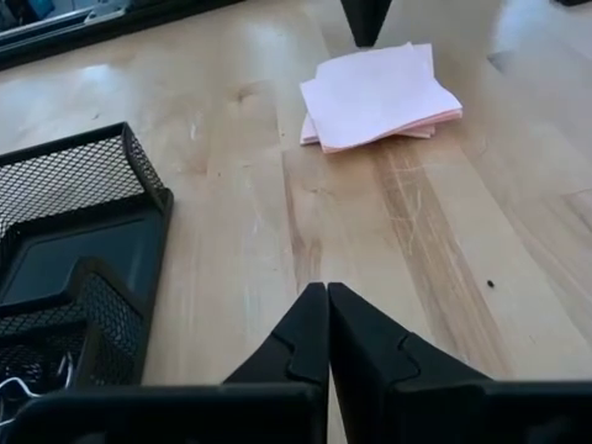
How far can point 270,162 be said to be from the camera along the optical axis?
0.769 ft

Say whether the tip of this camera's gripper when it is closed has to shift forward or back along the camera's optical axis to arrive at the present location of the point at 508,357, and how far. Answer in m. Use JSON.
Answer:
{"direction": "forward", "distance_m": 0.024}

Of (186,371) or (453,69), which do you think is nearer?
(186,371)

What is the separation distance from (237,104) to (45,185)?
139mm

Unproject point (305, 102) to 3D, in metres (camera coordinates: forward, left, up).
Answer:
(0.271, -0.006, 0.081)

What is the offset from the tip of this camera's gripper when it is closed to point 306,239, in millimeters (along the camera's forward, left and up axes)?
(78, 2, 12)

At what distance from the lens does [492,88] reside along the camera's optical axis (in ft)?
0.782

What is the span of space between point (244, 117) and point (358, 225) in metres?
0.132

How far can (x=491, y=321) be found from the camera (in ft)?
0.469

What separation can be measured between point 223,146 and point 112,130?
0.241 ft

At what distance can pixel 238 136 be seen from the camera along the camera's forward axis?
261mm

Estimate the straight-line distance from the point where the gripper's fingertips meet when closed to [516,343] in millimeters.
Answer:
75

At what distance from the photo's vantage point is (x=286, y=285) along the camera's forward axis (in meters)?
0.172

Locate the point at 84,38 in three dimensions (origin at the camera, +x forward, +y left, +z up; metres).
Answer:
(0.460, 0.248, 0.215)

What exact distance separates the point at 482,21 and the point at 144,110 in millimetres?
268

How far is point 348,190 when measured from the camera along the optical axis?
8.03 inches

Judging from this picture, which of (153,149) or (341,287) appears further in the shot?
(153,149)

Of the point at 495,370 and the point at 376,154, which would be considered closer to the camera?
the point at 495,370

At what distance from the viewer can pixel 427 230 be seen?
0.177 meters

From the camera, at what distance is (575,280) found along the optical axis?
147 mm

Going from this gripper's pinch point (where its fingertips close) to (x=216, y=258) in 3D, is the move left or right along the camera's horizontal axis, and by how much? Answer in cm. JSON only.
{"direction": "left", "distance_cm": 4.6}

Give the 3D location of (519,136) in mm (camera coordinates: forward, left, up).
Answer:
(206, -114, 44)

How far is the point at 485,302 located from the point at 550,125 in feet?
0.380

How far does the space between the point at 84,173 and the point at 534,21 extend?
0.312 m

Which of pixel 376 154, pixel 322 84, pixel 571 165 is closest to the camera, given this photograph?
pixel 571 165

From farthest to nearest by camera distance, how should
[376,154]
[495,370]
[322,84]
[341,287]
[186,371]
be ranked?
[322,84] → [376,154] → [186,371] → [495,370] → [341,287]

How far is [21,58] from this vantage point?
469 millimetres
